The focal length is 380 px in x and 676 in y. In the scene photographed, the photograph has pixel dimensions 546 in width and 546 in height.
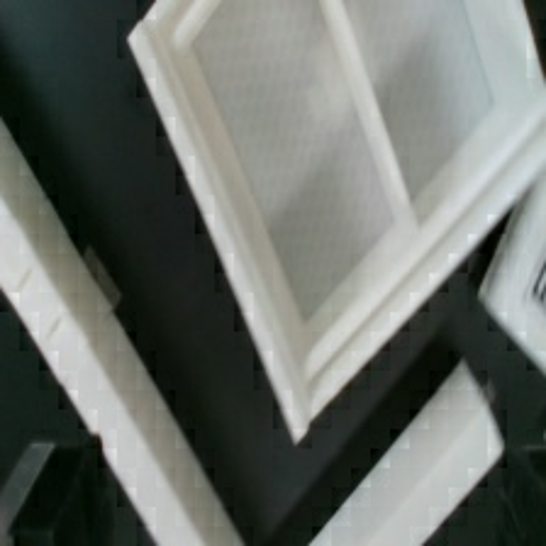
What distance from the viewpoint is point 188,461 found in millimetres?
237

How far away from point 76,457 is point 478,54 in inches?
8.34

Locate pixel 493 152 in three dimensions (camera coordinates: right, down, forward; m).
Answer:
(0.091, -0.028, 0.163)

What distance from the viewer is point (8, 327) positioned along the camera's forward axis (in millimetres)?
231

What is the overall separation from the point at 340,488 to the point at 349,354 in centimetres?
9.9

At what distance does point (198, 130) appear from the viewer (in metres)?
0.157

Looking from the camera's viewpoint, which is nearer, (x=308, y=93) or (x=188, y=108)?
(x=188, y=108)

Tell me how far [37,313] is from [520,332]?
0.261 meters

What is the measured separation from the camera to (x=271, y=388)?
0.240 metres

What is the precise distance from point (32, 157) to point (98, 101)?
0.042 meters

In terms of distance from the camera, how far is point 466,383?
0.735ft

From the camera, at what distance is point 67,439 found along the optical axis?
244mm

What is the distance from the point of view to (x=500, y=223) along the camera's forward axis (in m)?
0.222

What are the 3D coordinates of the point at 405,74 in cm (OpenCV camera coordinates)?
(6.9, -5.8, 20.6)

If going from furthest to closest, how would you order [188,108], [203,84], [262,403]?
[262,403] → [203,84] → [188,108]

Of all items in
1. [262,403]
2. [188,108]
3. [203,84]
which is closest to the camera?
[188,108]

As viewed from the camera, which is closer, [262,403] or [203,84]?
[203,84]

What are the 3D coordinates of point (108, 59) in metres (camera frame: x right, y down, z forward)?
(-0.090, -0.063, 0.207)

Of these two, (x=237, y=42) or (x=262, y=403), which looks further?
(x=262, y=403)

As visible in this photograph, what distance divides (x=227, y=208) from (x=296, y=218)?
66 mm

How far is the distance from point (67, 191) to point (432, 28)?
0.206 meters

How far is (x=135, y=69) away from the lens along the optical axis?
208 mm

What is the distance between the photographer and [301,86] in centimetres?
20.8
